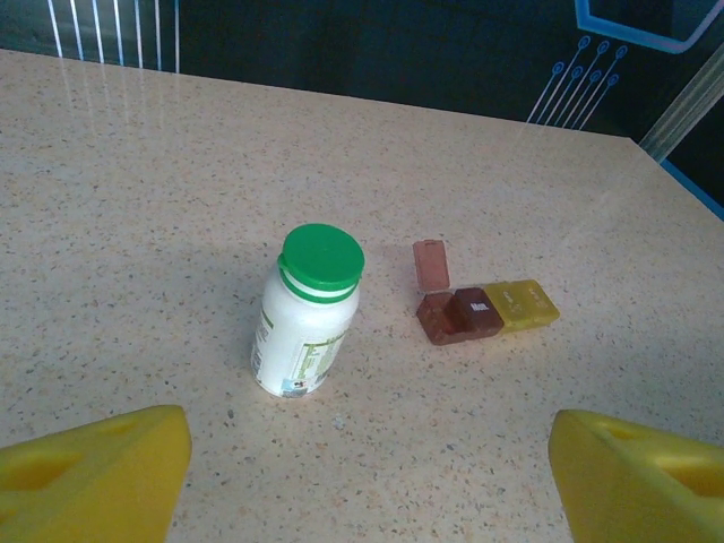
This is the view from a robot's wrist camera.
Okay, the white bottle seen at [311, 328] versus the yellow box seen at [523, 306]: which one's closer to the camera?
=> the white bottle
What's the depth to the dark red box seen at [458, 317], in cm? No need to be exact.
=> roughly 33cm
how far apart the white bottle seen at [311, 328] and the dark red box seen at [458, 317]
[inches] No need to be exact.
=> roughly 6in
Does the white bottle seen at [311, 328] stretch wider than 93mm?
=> no
